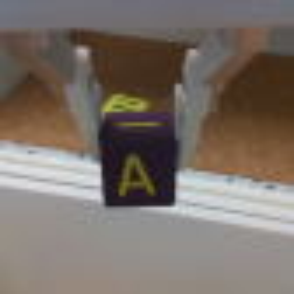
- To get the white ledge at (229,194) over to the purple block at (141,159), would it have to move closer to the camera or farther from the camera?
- closer
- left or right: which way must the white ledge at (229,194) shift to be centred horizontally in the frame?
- left
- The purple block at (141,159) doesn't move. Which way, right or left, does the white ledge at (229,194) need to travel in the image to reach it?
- left
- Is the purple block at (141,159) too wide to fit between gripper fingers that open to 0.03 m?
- yes
